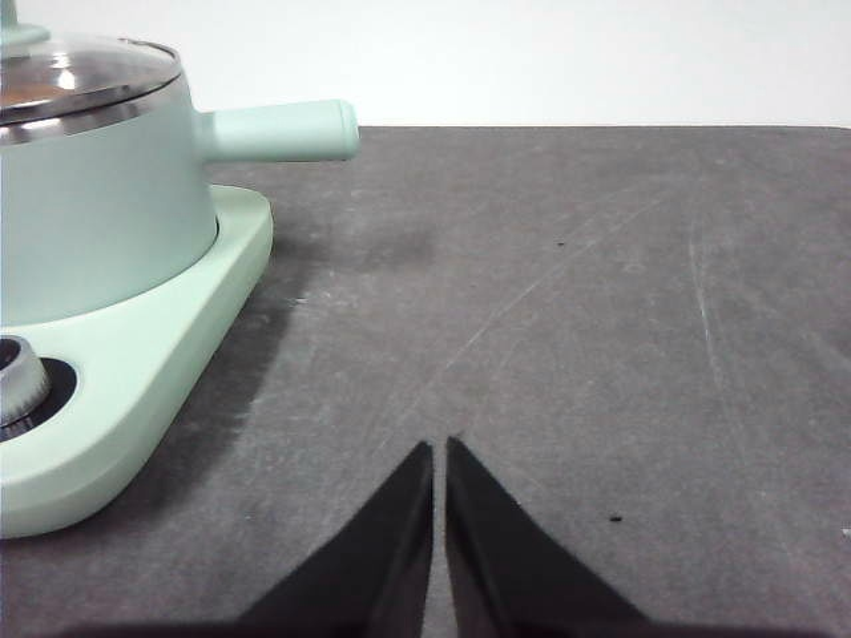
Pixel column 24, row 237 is 0.097 m above the table.
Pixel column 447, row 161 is 0.000 m above the table.
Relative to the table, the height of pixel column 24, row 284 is 0.076 m.
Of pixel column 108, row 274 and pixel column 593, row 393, pixel column 108, row 274 is higher.
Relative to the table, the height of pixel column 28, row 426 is 0.056 m.
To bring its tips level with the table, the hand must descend 0.115 m.
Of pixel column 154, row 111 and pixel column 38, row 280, pixel column 38, row 280 is lower.
